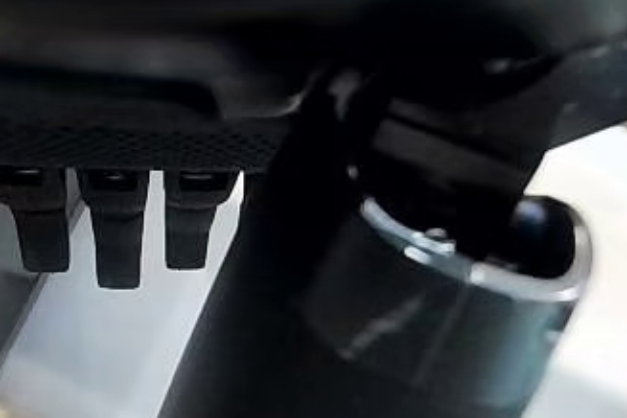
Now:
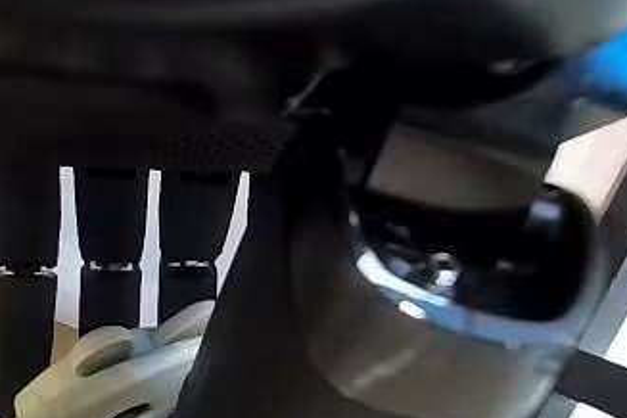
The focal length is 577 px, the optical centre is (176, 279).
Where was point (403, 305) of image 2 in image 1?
moved
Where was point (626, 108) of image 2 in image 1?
on the gripper
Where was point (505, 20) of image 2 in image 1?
on the gripper
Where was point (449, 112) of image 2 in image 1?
on the gripper
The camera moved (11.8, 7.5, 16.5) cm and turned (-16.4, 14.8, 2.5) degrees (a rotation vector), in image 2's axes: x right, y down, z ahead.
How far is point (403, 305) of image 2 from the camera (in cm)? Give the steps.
Match in image 1: it moved, so can't triangulate
Depth ≈ 5.3 cm
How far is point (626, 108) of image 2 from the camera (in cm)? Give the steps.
Match in image 1: it moves with the camera, so can't triangulate
Depth ≈ 5.8 cm
